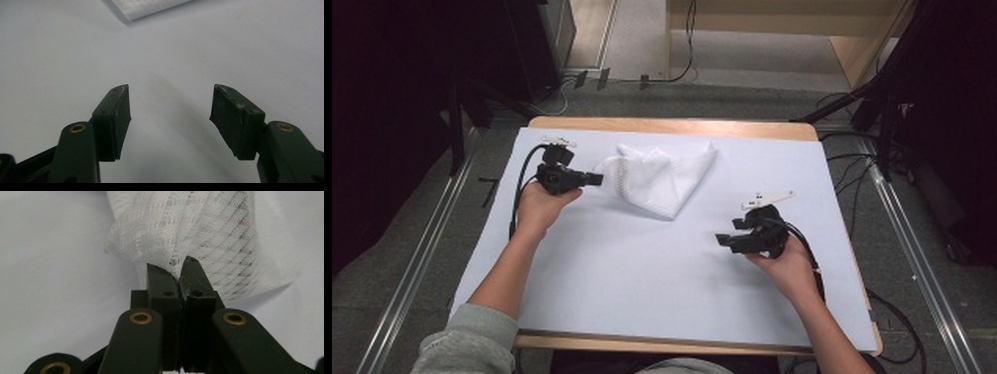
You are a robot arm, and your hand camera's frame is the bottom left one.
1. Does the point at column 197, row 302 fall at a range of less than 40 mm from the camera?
no
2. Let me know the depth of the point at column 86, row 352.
roughly 15.6 cm
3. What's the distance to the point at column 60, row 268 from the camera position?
roughly 16.9 cm
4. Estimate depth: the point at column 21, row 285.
roughly 15.7 cm
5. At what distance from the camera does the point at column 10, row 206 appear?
roughly 17.2 cm
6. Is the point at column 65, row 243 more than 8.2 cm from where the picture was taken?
yes
